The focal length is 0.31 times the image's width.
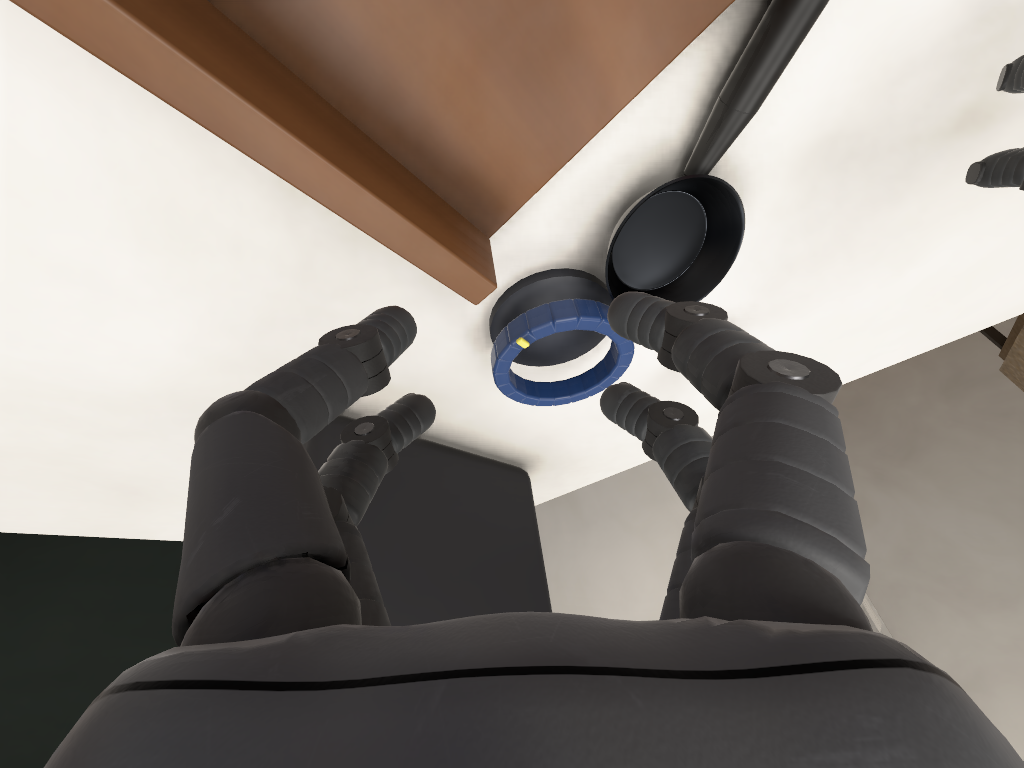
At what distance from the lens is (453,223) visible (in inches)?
8.27

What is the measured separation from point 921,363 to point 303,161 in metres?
3.06

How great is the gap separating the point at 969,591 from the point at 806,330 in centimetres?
241.8

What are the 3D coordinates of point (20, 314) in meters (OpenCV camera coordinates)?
(-0.357, -0.050, 0.263)

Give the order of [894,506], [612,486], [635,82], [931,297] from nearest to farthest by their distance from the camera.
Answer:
[635,82] → [931,297] → [612,486] → [894,506]

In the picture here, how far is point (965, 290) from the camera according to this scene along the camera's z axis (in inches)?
15.16

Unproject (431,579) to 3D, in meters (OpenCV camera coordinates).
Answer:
(-0.086, 0.210, 0.388)

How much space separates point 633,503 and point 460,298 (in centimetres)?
96.3

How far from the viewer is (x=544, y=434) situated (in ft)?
1.76

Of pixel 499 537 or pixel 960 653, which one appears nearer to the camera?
pixel 499 537

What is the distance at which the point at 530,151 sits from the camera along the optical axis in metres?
0.20

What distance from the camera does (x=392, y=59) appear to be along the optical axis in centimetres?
16.3

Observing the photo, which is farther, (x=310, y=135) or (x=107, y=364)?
(x=107, y=364)

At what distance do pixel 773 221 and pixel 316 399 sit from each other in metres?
0.34

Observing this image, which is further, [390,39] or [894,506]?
[894,506]

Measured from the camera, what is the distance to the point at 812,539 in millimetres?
43

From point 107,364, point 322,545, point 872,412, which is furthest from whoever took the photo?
point 872,412

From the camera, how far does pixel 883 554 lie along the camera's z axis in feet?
6.21

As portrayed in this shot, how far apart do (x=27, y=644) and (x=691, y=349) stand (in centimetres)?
241.5

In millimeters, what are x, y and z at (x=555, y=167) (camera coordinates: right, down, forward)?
(25, -126, 210)

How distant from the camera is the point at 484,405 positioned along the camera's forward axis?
0.45 metres

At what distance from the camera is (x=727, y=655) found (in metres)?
0.03

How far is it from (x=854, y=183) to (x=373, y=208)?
13.21 inches
